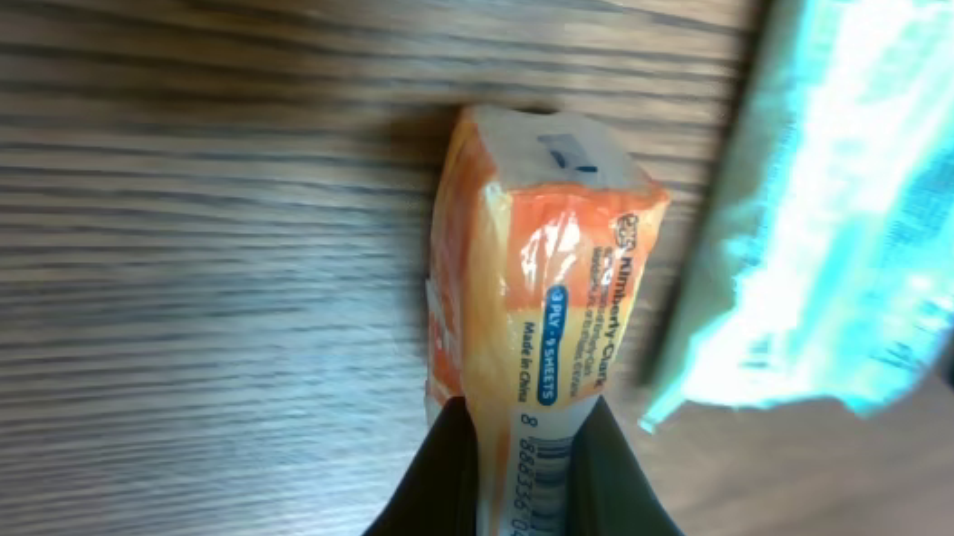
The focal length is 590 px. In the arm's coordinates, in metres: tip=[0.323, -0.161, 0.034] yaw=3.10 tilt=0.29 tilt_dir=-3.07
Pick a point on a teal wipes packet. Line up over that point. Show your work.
Teal wipes packet: at (898, 136)
Spot straight below the gripper: (450, 290)
Offset right in the picture ≈ 0.091 m
Offset up in the picture ≈ 0.037 m
Picture right, in the arm's axes = (cos(yaw), sin(yaw)) = (cos(3.10), sin(3.10)) = (-0.999, 0.042)
Picture up, in the arm's axes = (-sin(yaw), cos(yaw)) = (-0.042, -0.999)
Move = offset right × picture right + offset up × picture up = 0.091 × (-0.999, 0.042) + 0.037 × (-0.042, -0.999) = (-0.092, -0.033) m
New position = tip + move = (0.323, -0.161) + (-0.092, -0.033) = (0.231, -0.194) m
Length of the move = √((-0.092)² + (-0.033)²) = 0.098 m
Lined up before the move (within 0.02 m)? 0.098 ≥ 0.02, so no
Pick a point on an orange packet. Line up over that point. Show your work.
Orange packet: at (549, 205)
Spot straight below the gripper: (450, 290)
Offset right in the picture ≈ 0.001 m
Offset up in the picture ≈ 0.044 m
Picture right, in the arm's axes = (cos(yaw), sin(yaw)) = (cos(3.10), sin(3.10)) = (-0.999, 0.042)
Picture up, in the arm's axes = (-sin(yaw), cos(yaw)) = (-0.042, -0.999)
Move = offset right × picture right + offset up × picture up = 0.001 × (-0.999, 0.042) + 0.044 × (-0.042, -0.999) = (-0.003, -0.044) m
New position = tip + move = (0.323, -0.161) + (-0.003, -0.044) = (0.320, -0.205) m
Length of the move = √((-0.003)² + (-0.044)²) = 0.044 m
Lined up before the move (within 0.02 m)? 0.044 ≥ 0.02, so no
